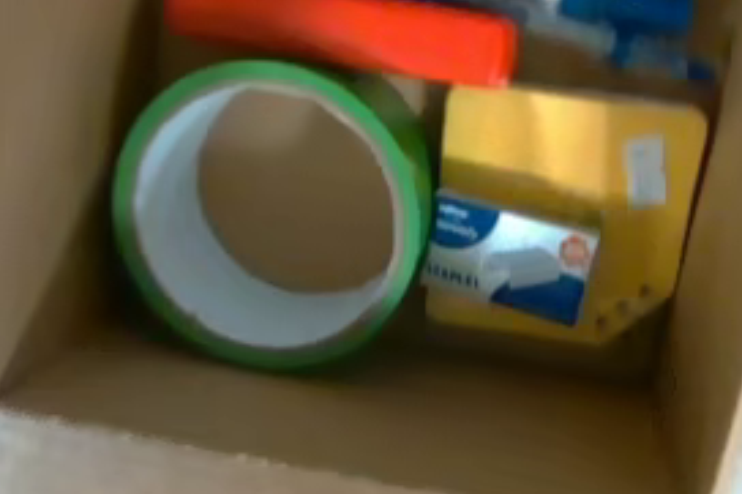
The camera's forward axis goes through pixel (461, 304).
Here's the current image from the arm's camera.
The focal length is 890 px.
so where's the green tape roll relative to the camera? x, y, z please, in m, axes x forward, y left, z up.
(0.279, 0.061, -0.006)
